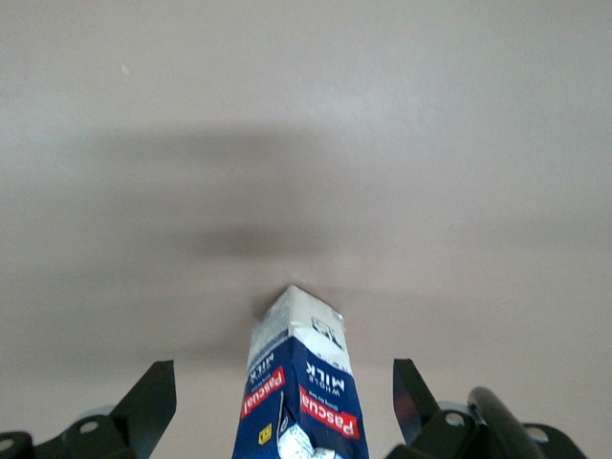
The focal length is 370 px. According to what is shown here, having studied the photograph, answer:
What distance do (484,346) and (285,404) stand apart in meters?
0.298

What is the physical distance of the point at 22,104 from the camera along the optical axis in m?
0.358

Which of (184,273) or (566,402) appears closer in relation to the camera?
(184,273)

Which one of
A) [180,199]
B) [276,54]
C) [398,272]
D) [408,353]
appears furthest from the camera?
[408,353]

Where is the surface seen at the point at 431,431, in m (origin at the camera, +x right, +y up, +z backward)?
(0.035, -0.056, -0.103)

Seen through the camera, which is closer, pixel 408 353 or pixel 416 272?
pixel 416 272

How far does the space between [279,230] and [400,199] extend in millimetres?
132

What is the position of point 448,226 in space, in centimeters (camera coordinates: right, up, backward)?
(15.0, 0.5, -39.8)

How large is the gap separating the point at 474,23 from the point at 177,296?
413 mm

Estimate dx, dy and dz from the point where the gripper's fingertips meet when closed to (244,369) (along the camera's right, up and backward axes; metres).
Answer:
(-0.066, -0.105, -0.276)

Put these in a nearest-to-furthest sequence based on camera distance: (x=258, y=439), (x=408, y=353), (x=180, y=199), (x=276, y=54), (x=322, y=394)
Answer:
(x=258, y=439), (x=322, y=394), (x=276, y=54), (x=180, y=199), (x=408, y=353)

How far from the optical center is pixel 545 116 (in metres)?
0.370

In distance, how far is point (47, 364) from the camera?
1.419 ft

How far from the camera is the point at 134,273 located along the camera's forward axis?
40.6cm

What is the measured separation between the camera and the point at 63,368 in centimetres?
43.5

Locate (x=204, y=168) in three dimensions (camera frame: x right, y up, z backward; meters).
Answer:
(-0.106, 0.064, -0.378)

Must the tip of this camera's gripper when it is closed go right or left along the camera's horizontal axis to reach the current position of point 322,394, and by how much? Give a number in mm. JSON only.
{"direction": "right", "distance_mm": 21}

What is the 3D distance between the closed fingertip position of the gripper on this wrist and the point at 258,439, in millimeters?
105

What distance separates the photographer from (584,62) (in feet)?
1.173

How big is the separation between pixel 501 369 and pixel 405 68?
0.366 m

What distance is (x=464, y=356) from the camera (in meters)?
0.440

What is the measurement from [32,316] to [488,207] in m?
0.522

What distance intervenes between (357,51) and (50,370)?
49.5 centimetres

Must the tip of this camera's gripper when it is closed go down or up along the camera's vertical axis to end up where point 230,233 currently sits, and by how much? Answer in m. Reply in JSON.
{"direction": "up", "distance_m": 0.057}

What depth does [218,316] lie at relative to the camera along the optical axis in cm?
42.1

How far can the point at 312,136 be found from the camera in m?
0.371

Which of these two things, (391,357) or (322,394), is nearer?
(322,394)
